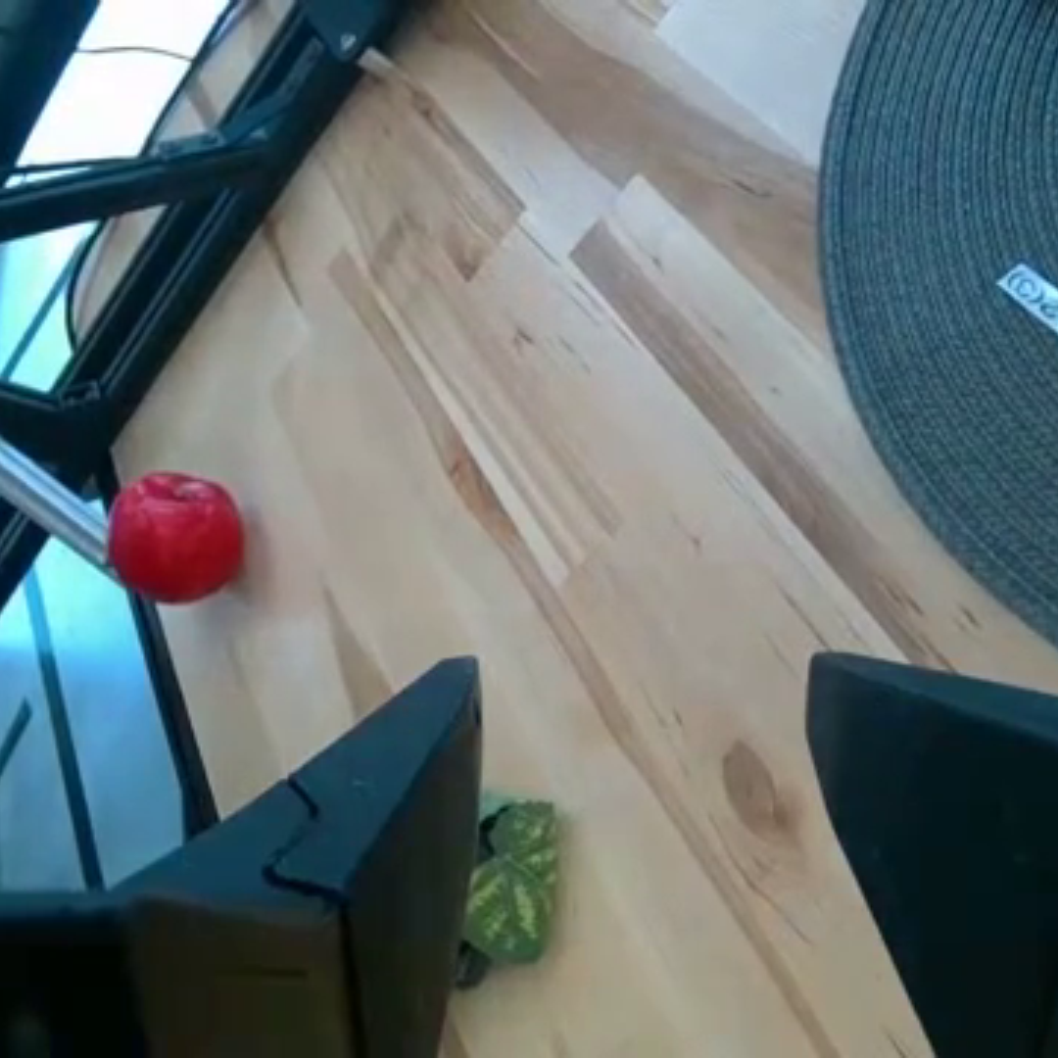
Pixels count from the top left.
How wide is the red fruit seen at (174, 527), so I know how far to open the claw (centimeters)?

roughly 6.2 centimeters

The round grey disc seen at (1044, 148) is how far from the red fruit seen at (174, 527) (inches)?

Somewhere around 15.5 inches.

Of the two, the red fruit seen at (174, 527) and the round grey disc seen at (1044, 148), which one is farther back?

The red fruit.

